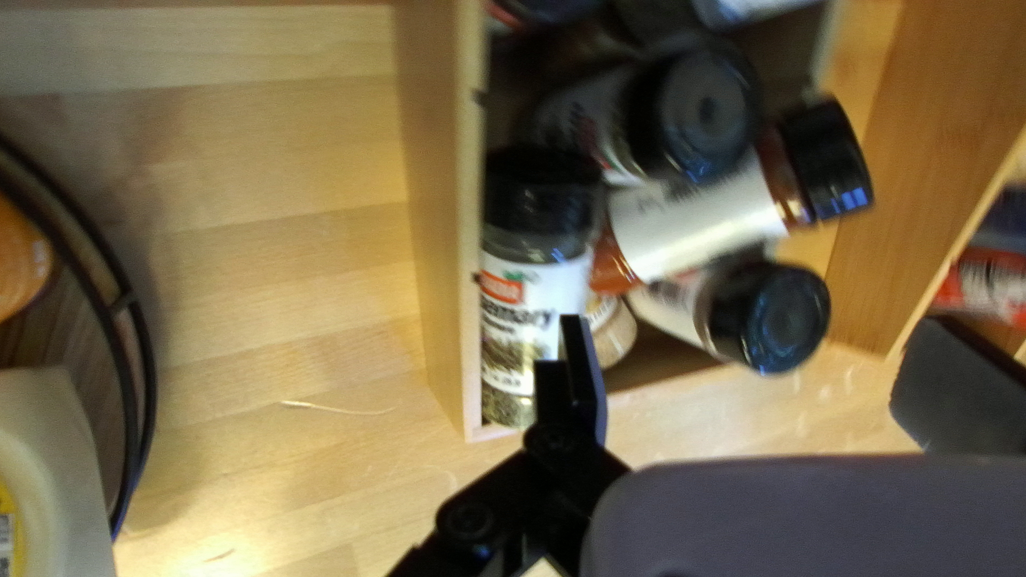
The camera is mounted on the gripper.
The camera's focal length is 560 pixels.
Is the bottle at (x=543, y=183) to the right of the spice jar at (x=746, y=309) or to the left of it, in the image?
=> Left.
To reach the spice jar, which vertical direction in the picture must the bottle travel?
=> Down.
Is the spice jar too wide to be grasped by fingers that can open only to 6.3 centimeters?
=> No.
